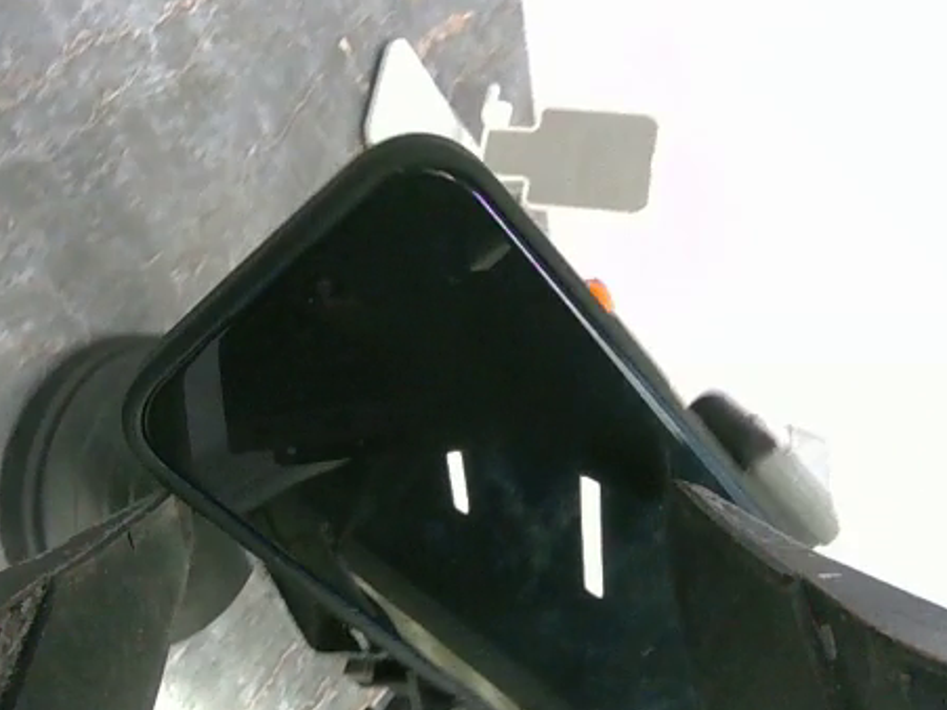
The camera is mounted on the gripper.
From the wrist camera view, how far is the phone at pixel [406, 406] from the fingertips? Reply in plain English.
The distance from the fingertips to the phone is 20mm.
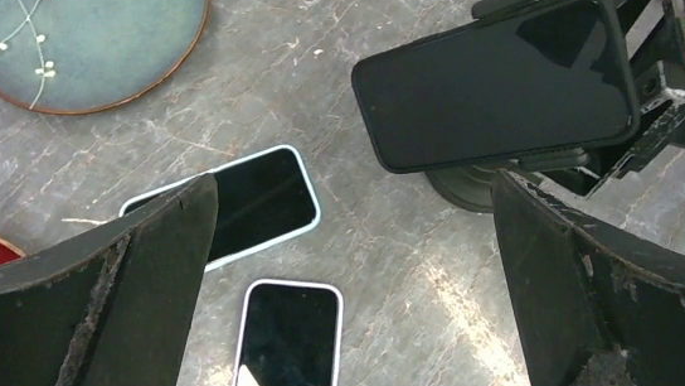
From the wrist camera view, how far is the phone at pixel [286, 361] from the fingertips? Reply in plain English.
The distance from the fingertips to the phone at pixel [286, 361] is 267mm.
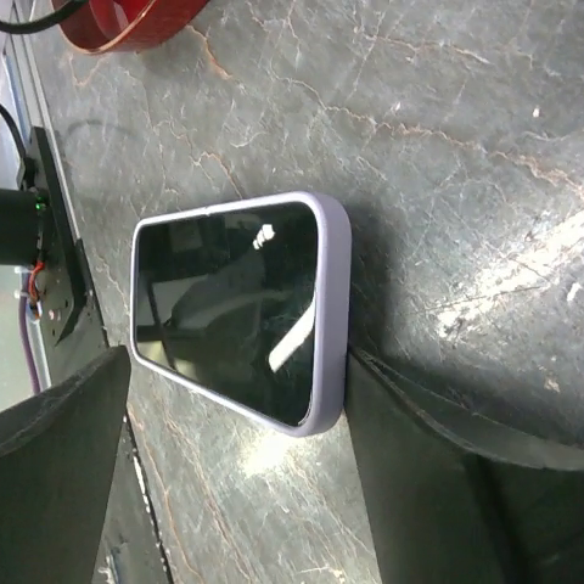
From the wrist camera view, how far is the phone from the fingertips? Reply in plain English.
The distance from the fingertips to the phone is 33mm.
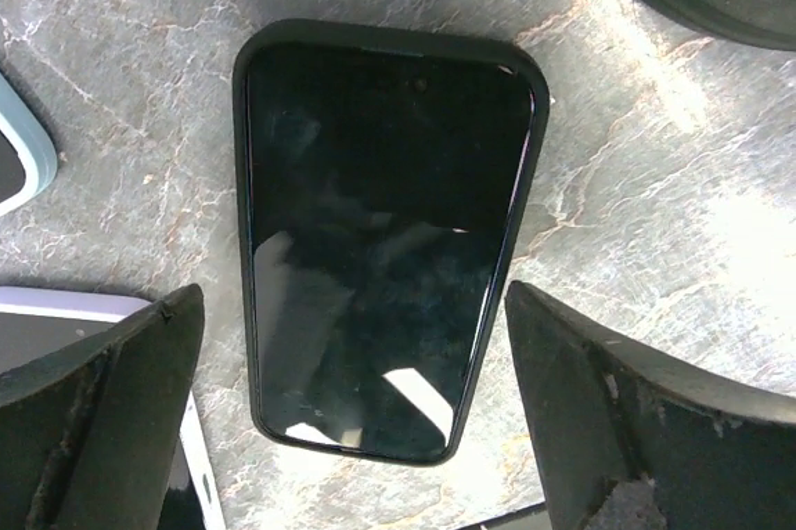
From the wrist camera view, how far is the phone at pixel [388, 144] from the fingertips? Reply in plain English.
The distance from the fingertips to the phone at pixel [388, 144] is 43mm.
